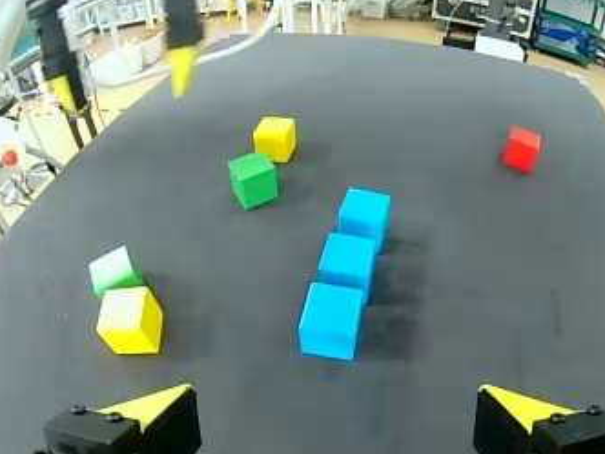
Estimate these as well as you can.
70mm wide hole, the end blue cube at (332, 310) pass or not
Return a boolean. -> true
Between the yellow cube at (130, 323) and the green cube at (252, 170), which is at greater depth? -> The green cube, it's more distant.
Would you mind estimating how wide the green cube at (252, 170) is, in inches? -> Best guess: 1.4in.
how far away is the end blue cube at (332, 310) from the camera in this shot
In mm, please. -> 201mm from the camera.
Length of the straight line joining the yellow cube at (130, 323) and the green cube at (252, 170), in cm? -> I get 14.8cm.
